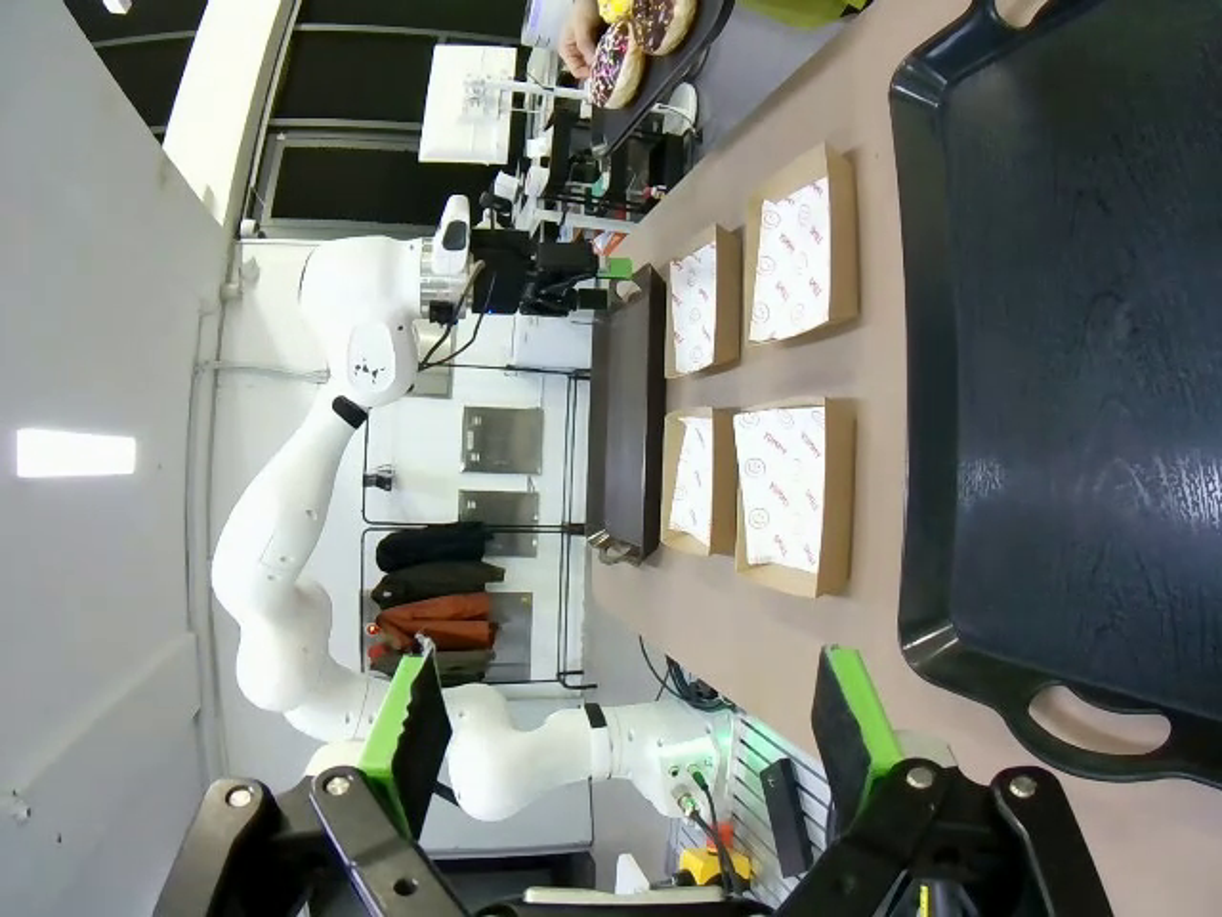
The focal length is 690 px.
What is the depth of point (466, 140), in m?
2.96
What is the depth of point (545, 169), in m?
2.94
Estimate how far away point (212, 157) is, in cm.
344.7
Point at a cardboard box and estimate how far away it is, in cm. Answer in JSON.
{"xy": [829, 581], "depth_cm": 48.0}
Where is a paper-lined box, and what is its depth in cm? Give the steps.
Location: (795, 447)
Endpoints: (794, 400), (794, 595)
Apparent span = 595 - 400 = 195 px
Actual span: about 15.1 cm
Depth = focal length * actual span / apparent span = 690 * 15.1 / 195 = 53.4 cm
